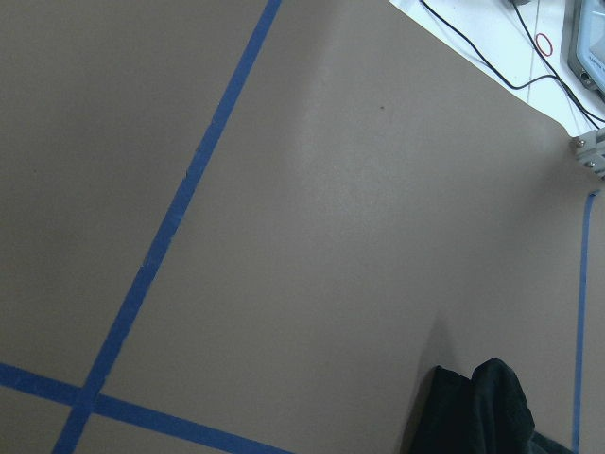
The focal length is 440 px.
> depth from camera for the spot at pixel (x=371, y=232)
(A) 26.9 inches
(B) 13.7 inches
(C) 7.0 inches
(B)
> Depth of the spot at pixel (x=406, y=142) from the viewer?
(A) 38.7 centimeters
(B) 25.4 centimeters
(A)
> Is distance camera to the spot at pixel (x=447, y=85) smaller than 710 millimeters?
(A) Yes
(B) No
(A)
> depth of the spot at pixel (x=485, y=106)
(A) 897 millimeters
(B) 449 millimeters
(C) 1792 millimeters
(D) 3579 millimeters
(B)
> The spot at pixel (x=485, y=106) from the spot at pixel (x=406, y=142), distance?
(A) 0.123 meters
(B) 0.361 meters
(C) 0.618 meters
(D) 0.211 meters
(A)
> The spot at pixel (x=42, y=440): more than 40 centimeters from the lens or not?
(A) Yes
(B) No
(B)
